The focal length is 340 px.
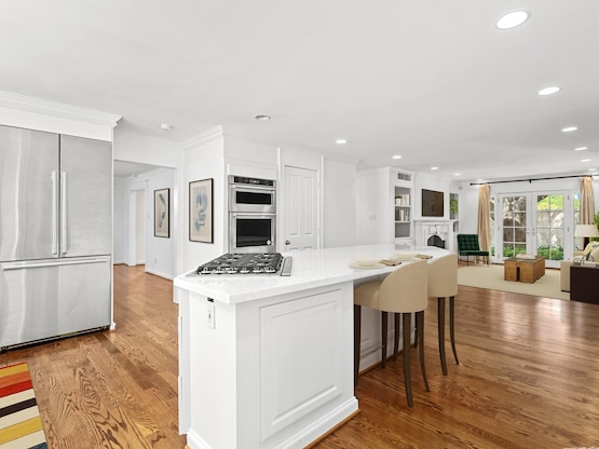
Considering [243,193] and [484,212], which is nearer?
[243,193]

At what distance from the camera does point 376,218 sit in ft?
24.0

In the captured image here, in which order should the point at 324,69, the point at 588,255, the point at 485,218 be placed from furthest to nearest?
1. the point at 485,218
2. the point at 588,255
3. the point at 324,69

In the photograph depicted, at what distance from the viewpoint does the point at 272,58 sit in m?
2.38

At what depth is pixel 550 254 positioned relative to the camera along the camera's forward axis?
836 centimetres

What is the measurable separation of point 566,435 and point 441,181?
7.87 meters

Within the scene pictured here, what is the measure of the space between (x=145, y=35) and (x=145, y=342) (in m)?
2.73

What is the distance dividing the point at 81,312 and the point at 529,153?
6919mm

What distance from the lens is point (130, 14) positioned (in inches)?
74.1

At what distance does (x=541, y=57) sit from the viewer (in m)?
2.30

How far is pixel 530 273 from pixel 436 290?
4.96 metres

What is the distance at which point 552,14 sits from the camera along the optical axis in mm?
1802

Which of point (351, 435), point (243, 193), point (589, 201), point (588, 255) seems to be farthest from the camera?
point (589, 201)

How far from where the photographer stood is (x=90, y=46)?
225cm

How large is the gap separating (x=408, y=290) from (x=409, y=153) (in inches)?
162

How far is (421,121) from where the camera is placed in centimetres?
384

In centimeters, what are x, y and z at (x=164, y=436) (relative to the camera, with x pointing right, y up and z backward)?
(-76, -120, -194)

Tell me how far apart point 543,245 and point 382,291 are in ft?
28.0

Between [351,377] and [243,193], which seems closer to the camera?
[351,377]

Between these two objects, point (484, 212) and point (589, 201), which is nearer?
point (589, 201)

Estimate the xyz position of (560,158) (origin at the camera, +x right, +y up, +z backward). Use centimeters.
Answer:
(485, 123, -606)

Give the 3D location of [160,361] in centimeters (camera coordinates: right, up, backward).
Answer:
(-120, -118, -295)

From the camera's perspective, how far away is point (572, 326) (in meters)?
3.72
